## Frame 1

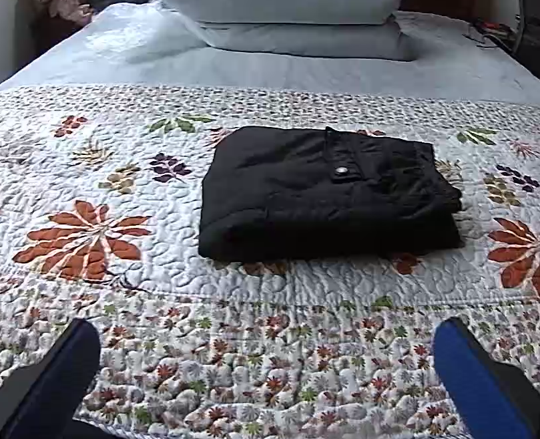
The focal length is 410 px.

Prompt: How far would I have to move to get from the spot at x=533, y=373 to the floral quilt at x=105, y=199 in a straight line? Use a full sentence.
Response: The spot at x=533, y=373 and the floral quilt at x=105, y=199 are 23.1 inches apart.

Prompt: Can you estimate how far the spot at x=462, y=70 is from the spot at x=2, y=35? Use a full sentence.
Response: The spot at x=2, y=35 and the spot at x=462, y=70 sit about 77.0 inches from each other.

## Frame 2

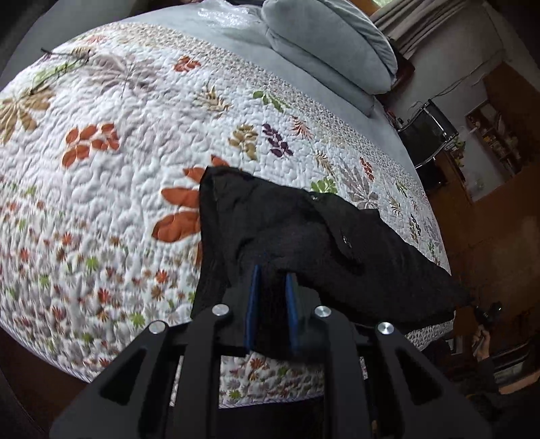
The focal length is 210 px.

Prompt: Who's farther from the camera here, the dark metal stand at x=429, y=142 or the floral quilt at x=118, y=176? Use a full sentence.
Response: In this photo, of the dark metal stand at x=429, y=142 and the floral quilt at x=118, y=176, the more distant one is the dark metal stand.

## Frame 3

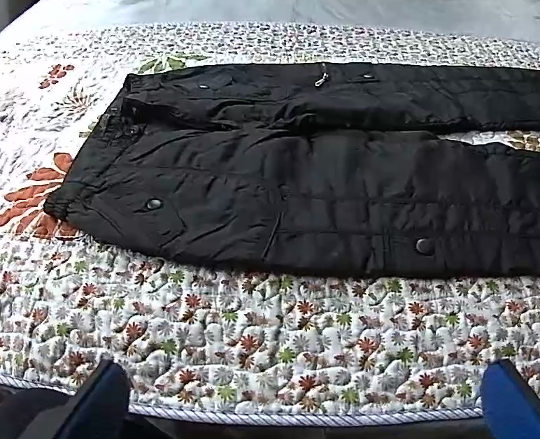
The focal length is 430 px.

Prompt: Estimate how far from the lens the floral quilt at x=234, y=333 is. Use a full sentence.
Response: The distance from the camera to the floral quilt at x=234, y=333 is 14.1 inches.

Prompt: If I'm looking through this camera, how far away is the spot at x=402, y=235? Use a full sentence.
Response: The camera is separated from the spot at x=402, y=235 by 16.0 inches.

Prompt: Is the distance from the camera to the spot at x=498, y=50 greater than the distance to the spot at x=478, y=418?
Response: Yep.

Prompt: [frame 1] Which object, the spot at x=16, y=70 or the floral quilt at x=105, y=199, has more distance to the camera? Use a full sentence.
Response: Looking at the spot at x=16, y=70 and the floral quilt at x=105, y=199, the one further back is the spot at x=16, y=70.

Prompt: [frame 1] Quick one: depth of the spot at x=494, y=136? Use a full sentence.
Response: From where the picture was taken, the spot at x=494, y=136 is about 29.9 inches away.

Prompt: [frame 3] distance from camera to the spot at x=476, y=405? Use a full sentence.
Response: The spot at x=476, y=405 is at a depth of 12.1 inches.

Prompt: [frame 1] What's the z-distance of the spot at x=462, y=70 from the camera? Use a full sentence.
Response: The z-distance from the camera to the spot at x=462, y=70 is 43.6 inches.

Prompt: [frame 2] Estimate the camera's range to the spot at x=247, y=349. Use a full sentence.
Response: Relative to the camera, the spot at x=247, y=349 sits at a depth of 2.5 inches.

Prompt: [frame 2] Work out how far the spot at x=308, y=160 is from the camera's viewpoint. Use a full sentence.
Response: Relative to the camera, the spot at x=308, y=160 sits at a depth of 16.3 inches.

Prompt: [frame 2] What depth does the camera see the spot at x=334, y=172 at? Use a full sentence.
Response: Looking through the camera, the spot at x=334, y=172 is about 18.2 inches away.

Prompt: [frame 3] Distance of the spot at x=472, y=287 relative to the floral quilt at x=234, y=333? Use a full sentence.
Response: The real-world distance between the floral quilt at x=234, y=333 and the spot at x=472, y=287 is approximately 9.0 inches.

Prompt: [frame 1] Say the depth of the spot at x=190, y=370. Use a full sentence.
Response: The z-distance from the camera to the spot at x=190, y=370 is 14.1 inches.

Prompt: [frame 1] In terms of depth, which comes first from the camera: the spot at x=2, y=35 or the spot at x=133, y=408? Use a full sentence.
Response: When the spot at x=2, y=35 and the spot at x=133, y=408 are compared by distance to the camera, the closer is the spot at x=133, y=408.

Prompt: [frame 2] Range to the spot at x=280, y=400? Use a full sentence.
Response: The z-distance from the camera to the spot at x=280, y=400 is 7.2 inches.

